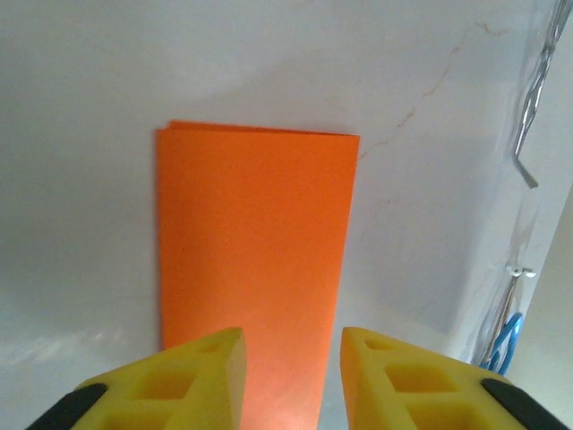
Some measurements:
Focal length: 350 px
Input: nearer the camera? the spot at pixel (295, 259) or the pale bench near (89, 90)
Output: the pale bench near (89, 90)
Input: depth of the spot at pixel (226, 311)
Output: 15.0cm
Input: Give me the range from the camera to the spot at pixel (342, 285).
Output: 20.3cm
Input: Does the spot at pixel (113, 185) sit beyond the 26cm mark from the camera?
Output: nope
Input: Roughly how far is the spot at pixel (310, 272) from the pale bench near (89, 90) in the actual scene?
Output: 12.5cm
